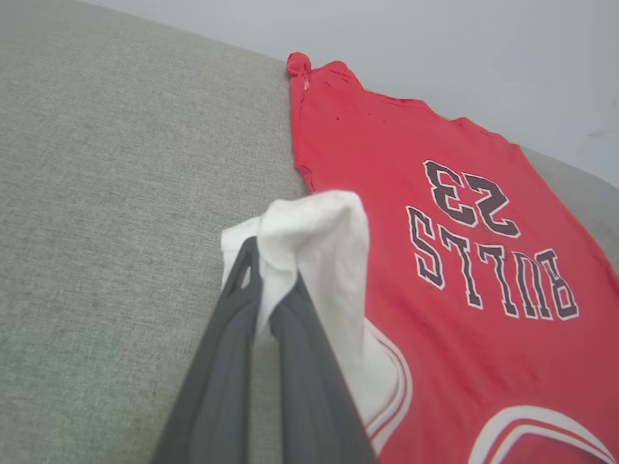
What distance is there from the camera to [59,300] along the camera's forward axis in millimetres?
143

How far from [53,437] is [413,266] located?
0.738 ft

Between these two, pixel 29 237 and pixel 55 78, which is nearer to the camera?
pixel 29 237

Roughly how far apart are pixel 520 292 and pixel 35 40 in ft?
1.556

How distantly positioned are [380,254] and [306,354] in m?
0.169

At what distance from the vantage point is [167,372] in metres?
0.147

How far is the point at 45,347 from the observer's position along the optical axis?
0.132 m

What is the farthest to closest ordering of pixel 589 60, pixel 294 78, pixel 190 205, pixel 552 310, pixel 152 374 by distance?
pixel 589 60
pixel 294 78
pixel 552 310
pixel 190 205
pixel 152 374

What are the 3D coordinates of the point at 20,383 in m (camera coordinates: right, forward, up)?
(-0.126, 0.123, -0.067)

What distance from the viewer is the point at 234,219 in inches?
8.03

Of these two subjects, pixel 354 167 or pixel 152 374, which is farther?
pixel 354 167

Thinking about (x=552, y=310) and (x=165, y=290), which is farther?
(x=552, y=310)

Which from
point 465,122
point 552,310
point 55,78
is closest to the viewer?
point 55,78

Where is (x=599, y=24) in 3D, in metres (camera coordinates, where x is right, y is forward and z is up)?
(0.519, 0.560, 0.370)

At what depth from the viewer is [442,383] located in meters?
0.193

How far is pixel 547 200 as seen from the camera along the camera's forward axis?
387mm

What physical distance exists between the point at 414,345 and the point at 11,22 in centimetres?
45.3

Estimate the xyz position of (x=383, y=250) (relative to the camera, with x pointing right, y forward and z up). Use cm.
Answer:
(5.3, 23.4, -1.3)

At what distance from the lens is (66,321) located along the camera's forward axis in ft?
0.461

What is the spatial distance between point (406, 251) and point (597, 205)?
1.265ft

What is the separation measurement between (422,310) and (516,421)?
83mm

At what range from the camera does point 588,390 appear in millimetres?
238

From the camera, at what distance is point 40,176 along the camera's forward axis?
0.565 feet
